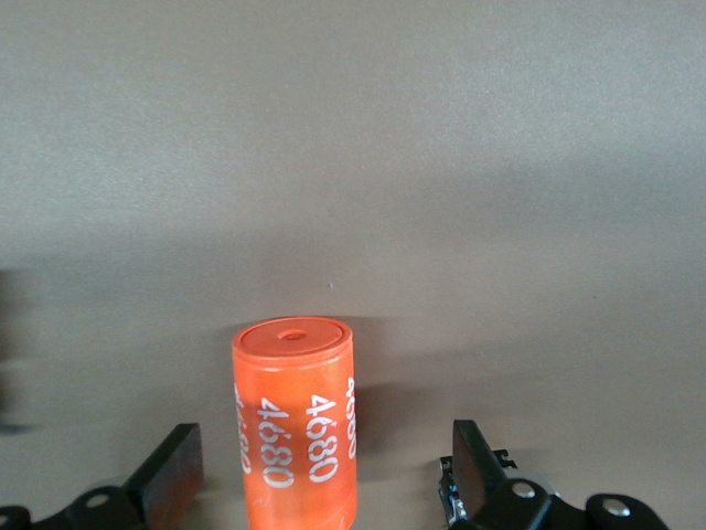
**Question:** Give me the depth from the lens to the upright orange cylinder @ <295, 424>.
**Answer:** Close to 15.2 cm.

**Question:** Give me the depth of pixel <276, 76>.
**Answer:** Close to 16.7 cm.

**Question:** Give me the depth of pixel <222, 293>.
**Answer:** Close to 18.5 cm.

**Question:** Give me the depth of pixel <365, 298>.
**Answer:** Close to 18.6 cm.

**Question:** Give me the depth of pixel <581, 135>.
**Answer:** Close to 17.3 cm.

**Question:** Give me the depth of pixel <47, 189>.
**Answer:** Close to 17.4 cm.

